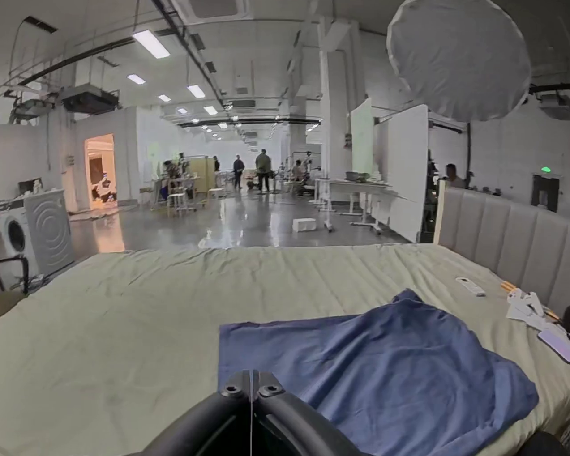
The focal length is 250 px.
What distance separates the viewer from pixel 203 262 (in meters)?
1.025

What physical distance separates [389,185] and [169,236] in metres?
3.396

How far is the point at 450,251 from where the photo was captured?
1.256m

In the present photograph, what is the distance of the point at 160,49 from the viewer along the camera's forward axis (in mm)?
3778

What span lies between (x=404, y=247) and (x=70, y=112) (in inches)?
352.70

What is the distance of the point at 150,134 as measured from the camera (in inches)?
264.50

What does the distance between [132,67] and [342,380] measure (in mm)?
8773

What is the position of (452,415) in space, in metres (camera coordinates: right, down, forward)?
(0.321, 0.316, 0.312)

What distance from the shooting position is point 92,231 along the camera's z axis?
12.715ft

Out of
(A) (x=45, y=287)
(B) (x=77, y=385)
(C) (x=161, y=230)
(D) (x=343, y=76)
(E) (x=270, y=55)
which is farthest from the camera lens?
(E) (x=270, y=55)

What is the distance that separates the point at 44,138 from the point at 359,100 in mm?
8788

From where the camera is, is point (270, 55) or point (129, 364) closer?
point (129, 364)

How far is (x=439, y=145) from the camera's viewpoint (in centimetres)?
754.5

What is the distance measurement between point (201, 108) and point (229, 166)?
2155mm

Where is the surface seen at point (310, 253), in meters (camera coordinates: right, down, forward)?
(0.121, 0.118, 1.176)

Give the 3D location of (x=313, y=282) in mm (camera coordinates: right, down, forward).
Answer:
(100, 186, 865)

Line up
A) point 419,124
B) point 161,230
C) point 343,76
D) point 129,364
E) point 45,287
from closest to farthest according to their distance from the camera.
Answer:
1. point 129,364
2. point 45,287
3. point 419,124
4. point 161,230
5. point 343,76

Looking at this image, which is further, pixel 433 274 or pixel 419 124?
pixel 419 124

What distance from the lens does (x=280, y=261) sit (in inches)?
41.94

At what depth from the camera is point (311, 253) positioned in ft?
3.861

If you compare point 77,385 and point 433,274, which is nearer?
point 77,385

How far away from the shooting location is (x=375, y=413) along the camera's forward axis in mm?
338

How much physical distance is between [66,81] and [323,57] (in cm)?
713.9
